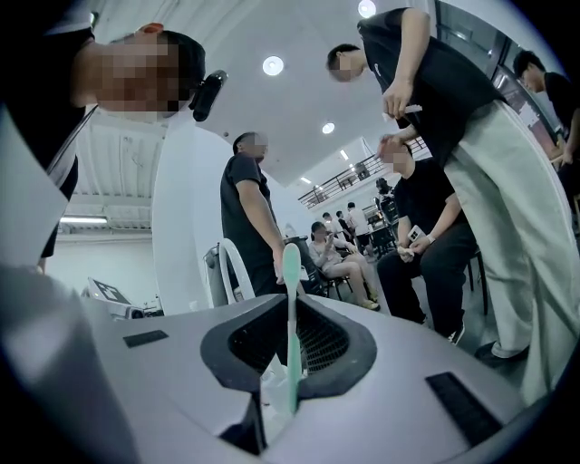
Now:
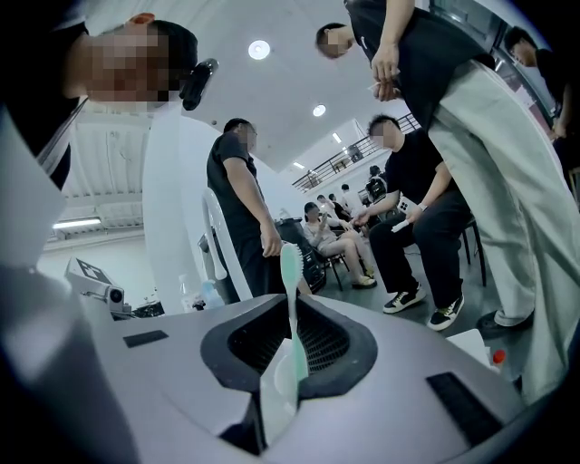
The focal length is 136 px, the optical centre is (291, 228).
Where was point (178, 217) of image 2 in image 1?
[188, 234]
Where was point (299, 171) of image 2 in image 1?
[306, 186]
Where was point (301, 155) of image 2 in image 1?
[308, 170]
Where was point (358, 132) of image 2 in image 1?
[365, 150]
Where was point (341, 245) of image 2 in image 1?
[346, 267]
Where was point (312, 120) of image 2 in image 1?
[321, 136]
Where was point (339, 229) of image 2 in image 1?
[344, 250]
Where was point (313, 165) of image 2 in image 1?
[320, 181]
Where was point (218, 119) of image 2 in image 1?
[230, 130]
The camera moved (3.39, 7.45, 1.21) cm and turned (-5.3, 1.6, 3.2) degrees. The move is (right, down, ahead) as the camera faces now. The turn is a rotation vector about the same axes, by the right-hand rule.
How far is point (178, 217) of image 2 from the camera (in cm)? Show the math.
Same point in image 1: (188, 234)
Lens distortion: too large to triangulate
Estimated depth ≈ 67.1 cm
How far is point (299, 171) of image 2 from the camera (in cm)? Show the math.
Same point in image 1: (306, 186)
Lens distortion: small
Corrected for the turn = (306, 186) rotated by (5.3, -1.6, -3.2) degrees = (300, 171)
Parallax in x = 300 − 299 = 1 px, too small to triangulate
Estimated depth ≈ 673.9 cm
